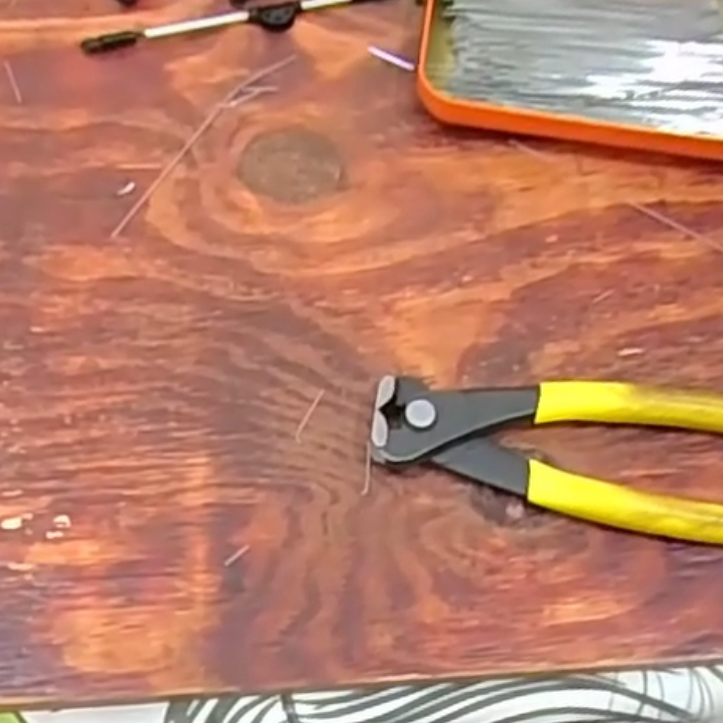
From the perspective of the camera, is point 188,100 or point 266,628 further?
point 188,100

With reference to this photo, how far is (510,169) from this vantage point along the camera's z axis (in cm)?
36.4

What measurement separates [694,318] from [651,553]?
0.086 m

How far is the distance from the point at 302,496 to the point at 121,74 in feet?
0.577

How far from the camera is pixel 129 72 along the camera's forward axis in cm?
37.8

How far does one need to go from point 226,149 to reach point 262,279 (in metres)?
0.054

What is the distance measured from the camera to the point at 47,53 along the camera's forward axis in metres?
0.382

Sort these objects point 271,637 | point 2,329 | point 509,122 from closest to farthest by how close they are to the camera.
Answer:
point 271,637 → point 2,329 → point 509,122

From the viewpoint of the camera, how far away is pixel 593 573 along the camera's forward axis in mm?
298

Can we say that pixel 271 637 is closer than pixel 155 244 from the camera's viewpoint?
Yes

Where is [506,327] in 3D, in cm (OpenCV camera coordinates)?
(4.9, -1.1, 33.6)

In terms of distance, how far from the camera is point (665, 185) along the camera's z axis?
0.364m

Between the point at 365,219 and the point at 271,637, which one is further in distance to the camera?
the point at 365,219

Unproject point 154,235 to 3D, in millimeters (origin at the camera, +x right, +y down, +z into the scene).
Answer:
(-70, -42, 347)

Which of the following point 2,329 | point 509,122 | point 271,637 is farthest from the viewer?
point 509,122

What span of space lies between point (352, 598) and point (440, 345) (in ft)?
0.296

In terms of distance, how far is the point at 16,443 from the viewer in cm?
31.1

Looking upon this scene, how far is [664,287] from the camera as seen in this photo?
344 mm

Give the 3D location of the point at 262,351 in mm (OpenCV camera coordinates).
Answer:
(-32, -3, 329)

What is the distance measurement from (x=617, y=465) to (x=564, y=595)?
0.047 metres

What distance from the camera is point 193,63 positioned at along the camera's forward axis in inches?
14.98

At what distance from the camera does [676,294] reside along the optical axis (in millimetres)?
343

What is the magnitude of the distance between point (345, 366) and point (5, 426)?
4.23 inches
